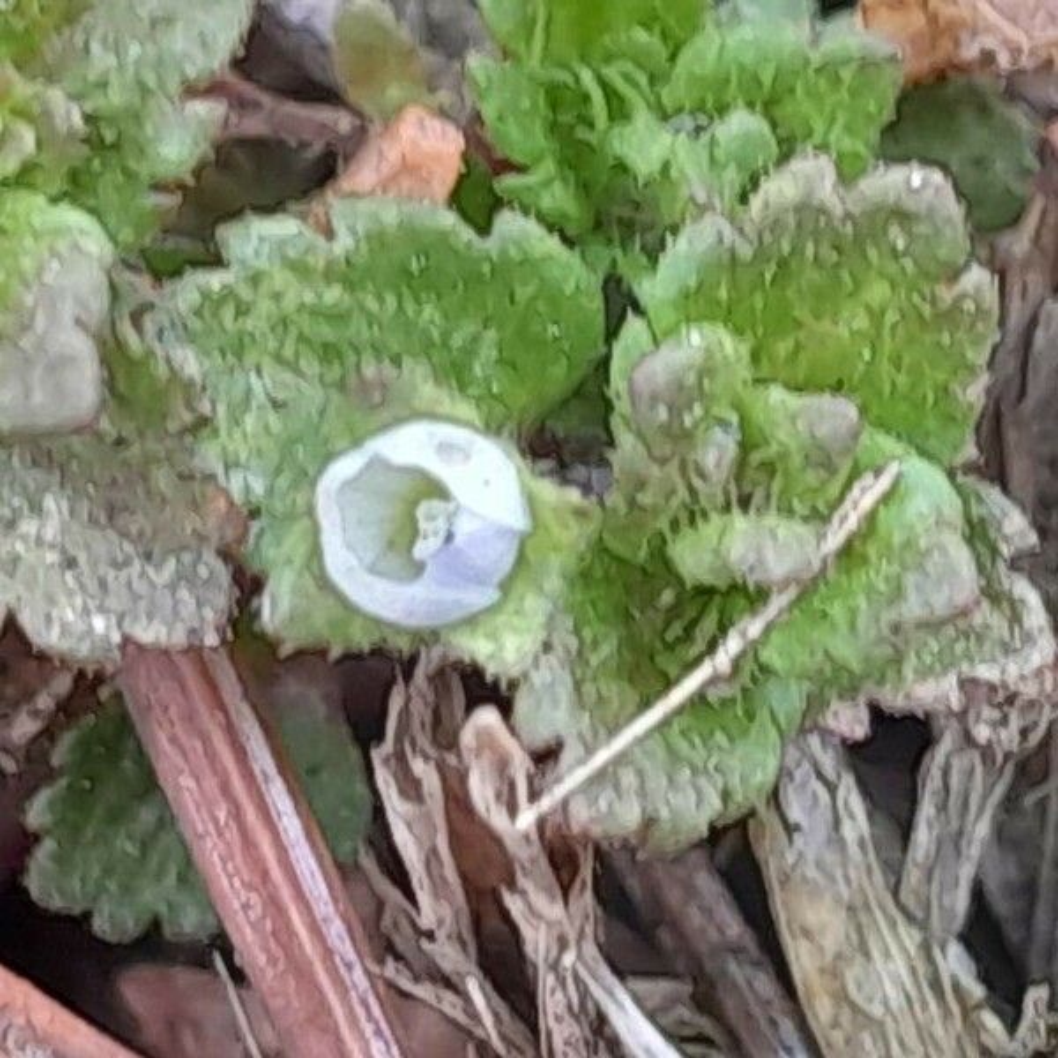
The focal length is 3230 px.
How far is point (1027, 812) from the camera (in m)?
0.089
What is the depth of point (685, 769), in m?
0.078
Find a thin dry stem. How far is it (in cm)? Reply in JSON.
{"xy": [723, 653], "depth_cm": 7.7}
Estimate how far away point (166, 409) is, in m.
0.078
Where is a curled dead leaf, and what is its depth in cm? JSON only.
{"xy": [401, 163], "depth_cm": 8.2}
